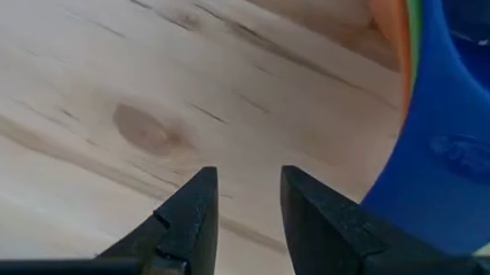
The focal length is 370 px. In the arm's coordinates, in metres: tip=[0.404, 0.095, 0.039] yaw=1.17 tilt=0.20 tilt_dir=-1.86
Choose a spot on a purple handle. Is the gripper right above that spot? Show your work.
Purple handle: at (457, 169)
Going straight down, the gripper lands at: (266, 123)
Offset right in the picture ≈ 0.046 m
Offset up in the picture ≈ 0.018 m, ignoring height (the point only appears below the landing spot because of the viewpoint)
Picture right, in the arm's axes = (cos(yaw), sin(yaw)) = (cos(1.17), sin(1.17)) = (0.390, 0.921)
Picture up, in the arm's axes = (-sin(yaw), cos(yaw)) = (-0.921, 0.390)
Move = offset right × picture right + offset up × picture up = 0.046 × (0.390, 0.921) + 0.018 × (-0.921, 0.390) = (0.001, 0.049) m
Goal = tip + move = (0.404, 0.095) + (0.001, 0.049) = (0.405, 0.144) m
Length of the move = √(0.001² + 0.049²) = 0.049 m
Lined up (within 0.02 m)? 0.049 ≥ 0.02, so no
